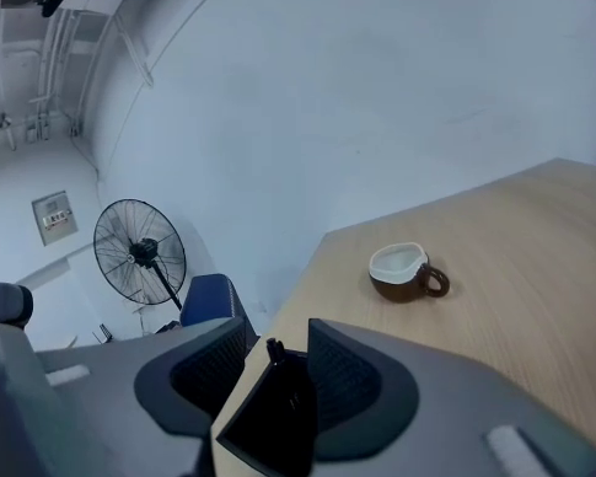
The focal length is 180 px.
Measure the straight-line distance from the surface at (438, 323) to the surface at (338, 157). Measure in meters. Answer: Straight line: 0.601 meters.
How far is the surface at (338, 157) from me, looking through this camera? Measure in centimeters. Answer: Looks like 64.9 centimeters.
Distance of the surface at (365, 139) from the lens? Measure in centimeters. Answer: It's roughly 58.9 centimeters from the lens.
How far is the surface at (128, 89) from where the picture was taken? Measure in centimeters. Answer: 85.1 centimeters from the camera.
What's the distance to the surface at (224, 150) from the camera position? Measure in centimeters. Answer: Looks like 80.0 centimeters.
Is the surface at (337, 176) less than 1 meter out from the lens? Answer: Yes
